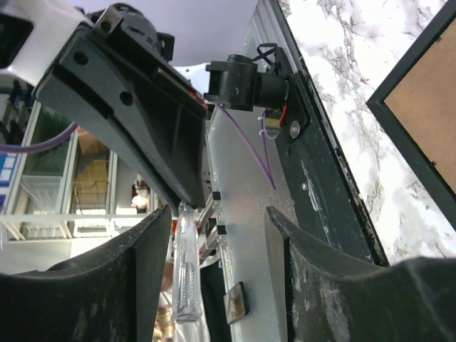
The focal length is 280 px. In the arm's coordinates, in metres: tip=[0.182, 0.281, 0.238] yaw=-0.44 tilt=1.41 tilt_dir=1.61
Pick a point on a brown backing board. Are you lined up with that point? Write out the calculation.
Brown backing board: pixel (422, 101)
Where the gripper would land if lowered vertically: right of the picture
Error right in the picture: about -0.028 m
Error up in the picture: about 0.107 m
Picture right, in the arm's axes = (cos(yaw), sin(yaw)) = (cos(-0.44), sin(-0.44)) = (0.905, -0.426)
Picture up, in the arm's axes = (-sin(yaw), cos(yaw)) = (0.426, 0.905)
Move = error right * picture right + error up * picture up = -0.028 * (0.905, -0.426) + 0.107 * (0.426, 0.905) = (0.020, 0.109) m
Target = tip + move = (0.182, 0.281) + (0.020, 0.109) = (0.202, 0.390) m
Length of the move = sqrt(0.020^2 + 0.109^2) = 0.111 m
Lined up (within 0.02 m)? 0.111 >= 0.02, so no
